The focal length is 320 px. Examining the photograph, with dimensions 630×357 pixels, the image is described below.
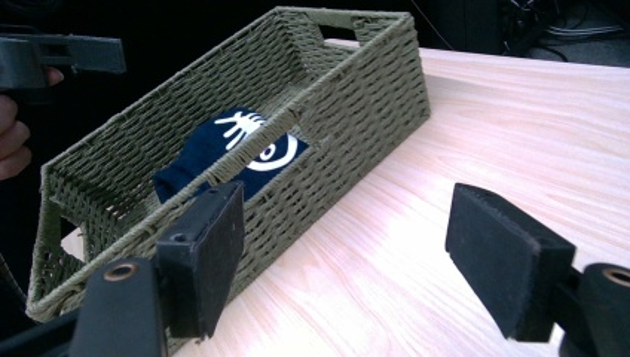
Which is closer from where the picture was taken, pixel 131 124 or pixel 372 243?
pixel 372 243

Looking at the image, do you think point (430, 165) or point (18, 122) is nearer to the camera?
point (18, 122)

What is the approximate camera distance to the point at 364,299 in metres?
0.257

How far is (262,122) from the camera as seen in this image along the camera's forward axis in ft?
1.261

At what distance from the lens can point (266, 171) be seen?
0.335m

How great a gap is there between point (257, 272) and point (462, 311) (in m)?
0.178

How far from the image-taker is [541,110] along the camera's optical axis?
31.9cm

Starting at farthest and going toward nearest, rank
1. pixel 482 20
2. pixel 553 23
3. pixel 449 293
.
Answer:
pixel 553 23, pixel 482 20, pixel 449 293

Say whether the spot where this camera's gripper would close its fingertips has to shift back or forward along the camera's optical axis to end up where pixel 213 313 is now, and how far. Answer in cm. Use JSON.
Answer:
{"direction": "back", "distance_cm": 3.8}

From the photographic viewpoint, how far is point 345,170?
0.326 meters

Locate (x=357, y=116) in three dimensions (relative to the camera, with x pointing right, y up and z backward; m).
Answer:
(0.041, 0.059, -0.308)

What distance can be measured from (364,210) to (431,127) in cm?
12.9

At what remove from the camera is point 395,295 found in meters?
0.250

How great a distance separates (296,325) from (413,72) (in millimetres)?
265

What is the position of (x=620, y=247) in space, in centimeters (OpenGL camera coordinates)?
(20.5, -4.7, -21.6)

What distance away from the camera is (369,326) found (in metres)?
0.242

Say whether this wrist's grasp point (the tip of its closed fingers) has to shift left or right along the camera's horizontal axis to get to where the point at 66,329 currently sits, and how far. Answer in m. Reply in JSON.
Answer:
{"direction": "left", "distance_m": 0.054}

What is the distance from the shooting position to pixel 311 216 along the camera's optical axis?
0.322 meters

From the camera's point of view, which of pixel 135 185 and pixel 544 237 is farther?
pixel 135 185

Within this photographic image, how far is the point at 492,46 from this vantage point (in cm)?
123.1

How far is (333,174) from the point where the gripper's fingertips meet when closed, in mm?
205

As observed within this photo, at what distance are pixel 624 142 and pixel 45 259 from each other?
485 millimetres

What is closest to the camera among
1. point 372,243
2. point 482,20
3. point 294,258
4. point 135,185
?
point 372,243

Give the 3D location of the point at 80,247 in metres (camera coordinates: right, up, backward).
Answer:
(-0.333, -0.099, -0.456)

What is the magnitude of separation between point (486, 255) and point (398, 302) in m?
0.181

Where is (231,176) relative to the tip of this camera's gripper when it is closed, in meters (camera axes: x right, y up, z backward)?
(-0.074, 0.008, -0.142)

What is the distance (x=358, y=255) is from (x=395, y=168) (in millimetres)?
105
